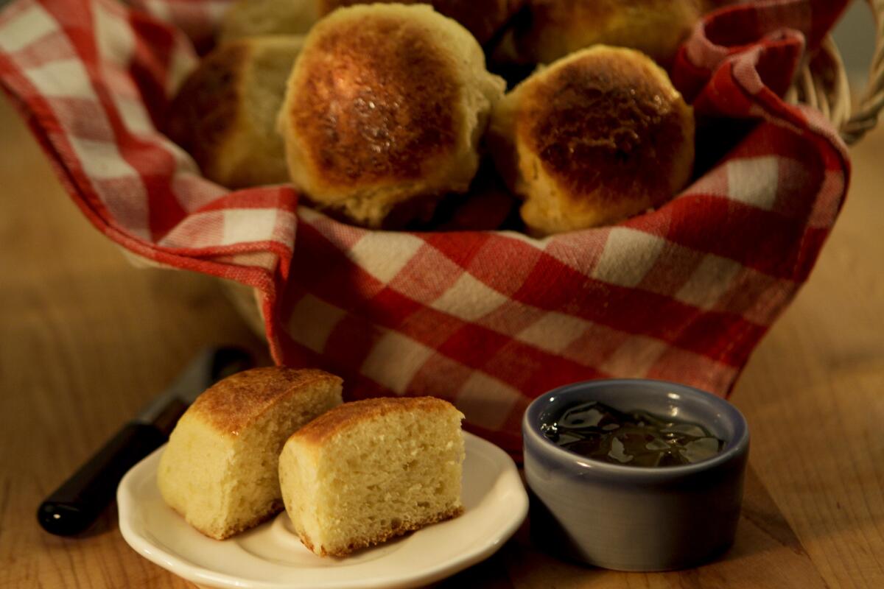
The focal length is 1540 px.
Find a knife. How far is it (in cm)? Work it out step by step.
Location: (134, 443)
Edges: (46, 530), (239, 348)
Span in pixels = √((239 − 46)² + (530 − 348)²) = 265 px
True span ≈ 9.2 cm
Depth = focal length × true span / span in pixels = 1540 × 9.2 / 265 = 53.5 cm
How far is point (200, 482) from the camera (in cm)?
47.8
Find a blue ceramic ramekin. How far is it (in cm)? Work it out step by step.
Location: (635, 494)
Edges: (527, 479), (741, 485)
Span in pixels = √((741 − 527)² + (485 − 479)²) = 214 px
True span ≈ 6.4 cm
Depth = focal length × true span / span in pixels = 1540 × 6.4 / 214 = 46.1 cm
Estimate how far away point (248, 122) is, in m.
0.575
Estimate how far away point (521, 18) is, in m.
0.569
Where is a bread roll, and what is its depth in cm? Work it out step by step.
Location: (385, 110)
Edges: (317, 204), (452, 20)
Span in pixels = √((452 − 317)² + (204 − 20)²) = 228 px
True span ≈ 7.7 cm
Depth = focal length × true span / span in pixels = 1540 × 7.7 / 228 = 52.0 cm
